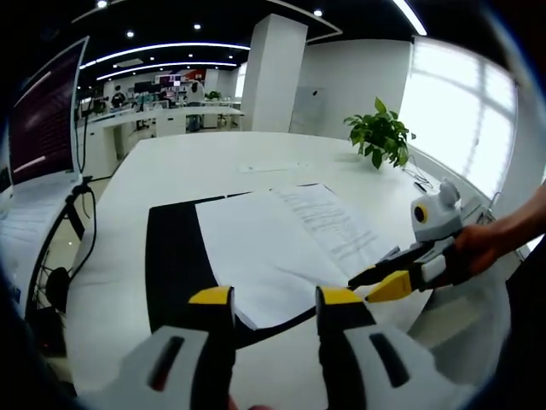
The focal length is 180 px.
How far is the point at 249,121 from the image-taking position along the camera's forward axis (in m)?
2.739

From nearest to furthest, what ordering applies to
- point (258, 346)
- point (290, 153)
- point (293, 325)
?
1. point (258, 346)
2. point (293, 325)
3. point (290, 153)

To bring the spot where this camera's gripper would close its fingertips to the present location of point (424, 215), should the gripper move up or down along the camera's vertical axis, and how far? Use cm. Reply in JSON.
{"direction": "up", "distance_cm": 4.4}

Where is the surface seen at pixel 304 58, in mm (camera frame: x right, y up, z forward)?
(651, 3190, 2929)

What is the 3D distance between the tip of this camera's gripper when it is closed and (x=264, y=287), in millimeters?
132

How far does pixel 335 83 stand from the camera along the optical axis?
2543 mm

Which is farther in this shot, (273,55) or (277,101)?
(277,101)

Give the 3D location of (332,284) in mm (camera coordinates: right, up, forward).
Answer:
(88, -122, 247)

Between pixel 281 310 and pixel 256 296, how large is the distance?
0.039 metres

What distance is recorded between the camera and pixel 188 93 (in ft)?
11.211

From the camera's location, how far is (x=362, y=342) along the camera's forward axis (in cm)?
5.1

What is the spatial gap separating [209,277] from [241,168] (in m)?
0.402

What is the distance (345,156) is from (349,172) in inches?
10.72

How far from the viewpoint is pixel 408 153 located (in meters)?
0.745

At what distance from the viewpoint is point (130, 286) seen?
18.1cm

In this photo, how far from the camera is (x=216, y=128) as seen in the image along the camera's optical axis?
4.495 meters

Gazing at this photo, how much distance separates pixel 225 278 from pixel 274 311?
0.083 meters

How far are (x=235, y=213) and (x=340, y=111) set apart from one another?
3037 millimetres

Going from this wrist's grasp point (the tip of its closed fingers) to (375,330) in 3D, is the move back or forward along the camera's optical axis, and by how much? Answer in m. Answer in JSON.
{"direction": "back", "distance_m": 0.060}

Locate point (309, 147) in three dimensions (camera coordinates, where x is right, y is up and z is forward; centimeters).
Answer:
(19.1, 32.1, 96.1)

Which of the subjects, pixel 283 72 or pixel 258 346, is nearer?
pixel 258 346

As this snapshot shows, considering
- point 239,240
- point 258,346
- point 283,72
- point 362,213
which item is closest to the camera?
point 258,346

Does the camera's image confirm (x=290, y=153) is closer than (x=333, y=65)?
Yes

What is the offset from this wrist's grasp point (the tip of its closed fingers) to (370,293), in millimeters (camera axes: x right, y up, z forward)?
(99, -37, 41)

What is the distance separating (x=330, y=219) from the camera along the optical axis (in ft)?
1.274

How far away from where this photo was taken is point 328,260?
0.287 metres

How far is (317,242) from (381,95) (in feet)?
9.065
